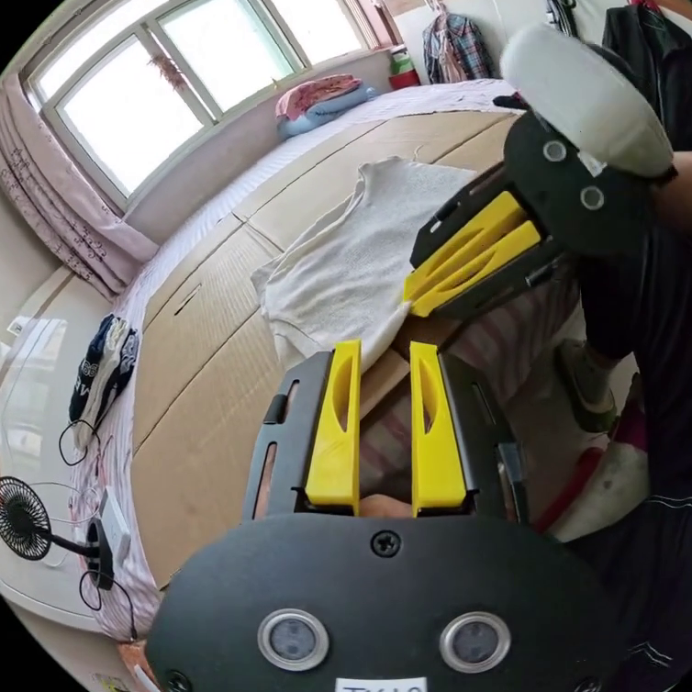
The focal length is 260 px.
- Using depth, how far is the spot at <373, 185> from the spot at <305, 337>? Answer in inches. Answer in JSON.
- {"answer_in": 13.3}
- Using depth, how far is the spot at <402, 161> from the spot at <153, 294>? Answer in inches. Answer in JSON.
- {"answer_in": 49.3}
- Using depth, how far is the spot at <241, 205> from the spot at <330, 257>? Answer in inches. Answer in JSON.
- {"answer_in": 37.2}
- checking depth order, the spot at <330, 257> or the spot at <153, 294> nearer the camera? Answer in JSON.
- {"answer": "spot at <330, 257>"}
